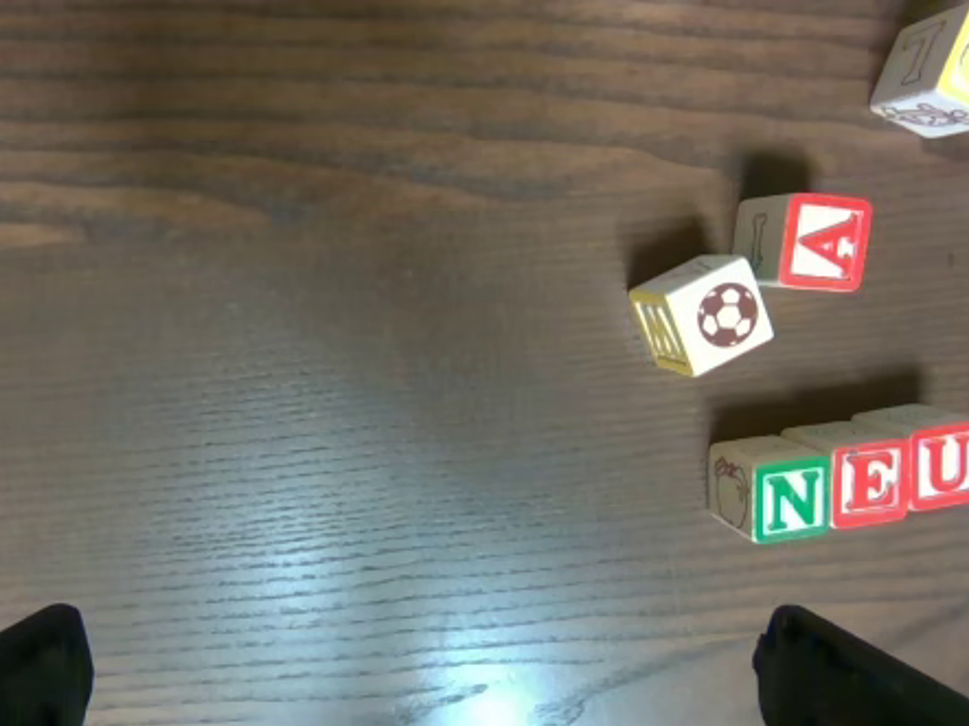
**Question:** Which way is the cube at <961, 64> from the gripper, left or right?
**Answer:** right

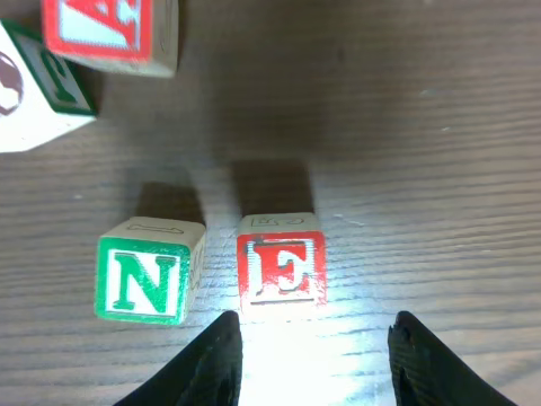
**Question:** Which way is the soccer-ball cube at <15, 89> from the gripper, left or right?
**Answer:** left

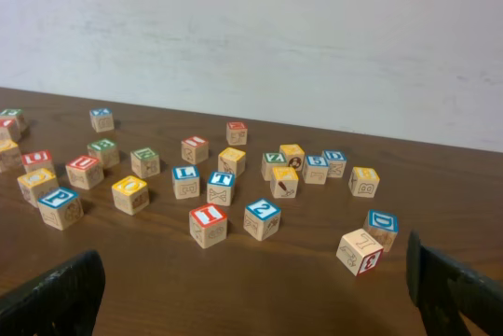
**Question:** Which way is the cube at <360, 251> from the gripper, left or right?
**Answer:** right

